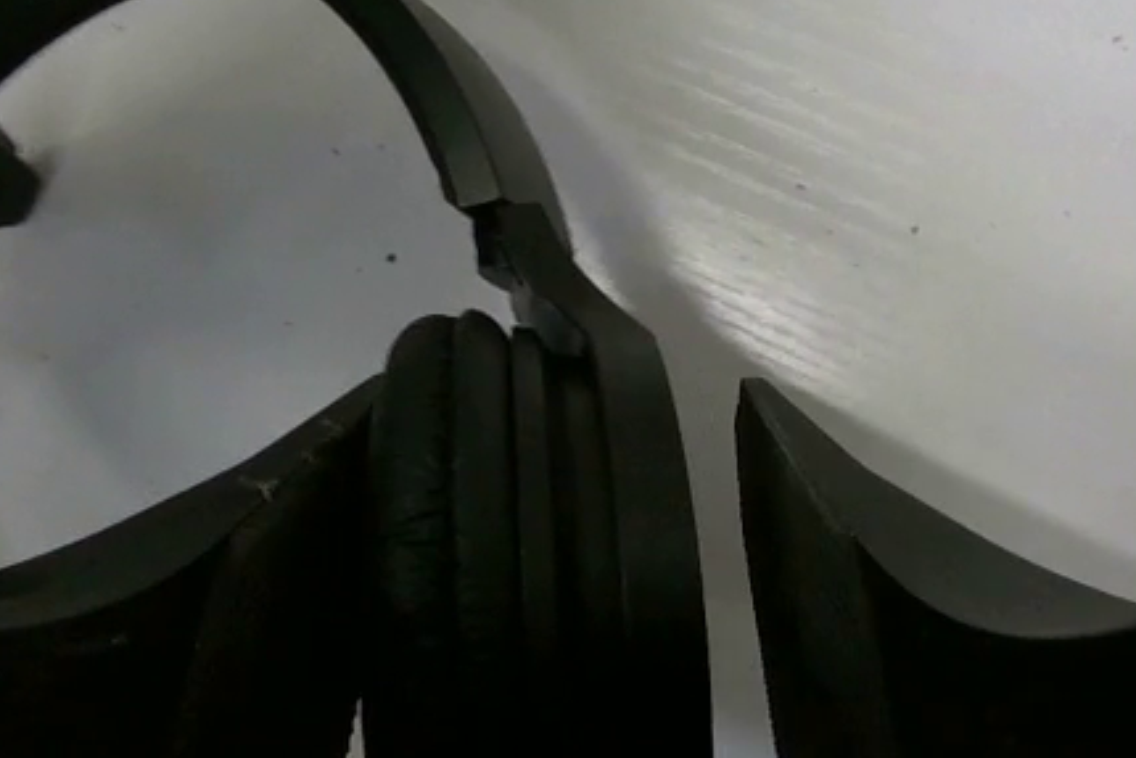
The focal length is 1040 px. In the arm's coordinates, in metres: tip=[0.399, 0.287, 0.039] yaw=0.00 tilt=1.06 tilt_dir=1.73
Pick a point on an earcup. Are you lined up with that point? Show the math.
Earcup: pixel (439, 703)
Where the gripper would land if lowered vertically: (566, 405)
Gap right in the picture: about 0.004 m
Gap up in the picture: about -0.029 m
Picture right, in the arm's axes = (cos(yaw), sin(yaw)) = (cos(0.00), sin(0.00)) = (1.000, 0.000)
Picture up, in the arm's axes = (-sin(yaw), cos(yaw)) = (0.000, 1.000)
Move = gap right * picture right + gap up * picture up = 0.004 * (1.000, 0.000) + (-0.029) * (0.000, 1.000) = (0.004, -0.029) m
Goal = tip + move = (0.399, 0.287) + (0.004, -0.029) = (0.403, 0.258) m
Length of the move = sqrt(0.004^2 + (-0.029)^2) = 0.029 m
Lined up (within 0.02 m)? 0.029 >= 0.02, so no
